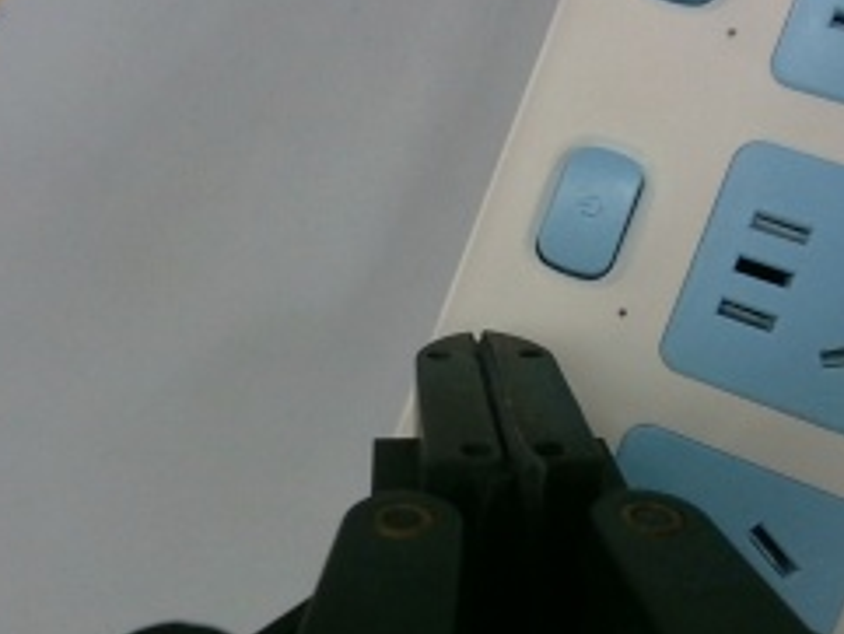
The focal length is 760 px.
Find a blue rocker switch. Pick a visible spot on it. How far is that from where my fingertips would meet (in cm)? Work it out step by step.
Where the fingertips would meet: pixel (481, 394), depth ≈ 11.4 cm
Blue rocker switch: pixel (600, 183), depth ≈ 10.8 cm
Ahead = object depth - fingertip depth = 10.8 - 11.4 = -0.6 cm
Right of the fingertips ≈ 1.6 cm
Down from the fingertips ≈ -3.0 cm
Straight-line distance = √(ahead² + right² + down²) = √((-0.6)² + 1.6² + (-3.0)²) = 3.5 cm
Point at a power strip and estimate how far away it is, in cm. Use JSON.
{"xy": [817, 85], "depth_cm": 10.3}
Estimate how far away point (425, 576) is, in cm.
6.3
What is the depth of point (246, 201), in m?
0.155
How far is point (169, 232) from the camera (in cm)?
15.8
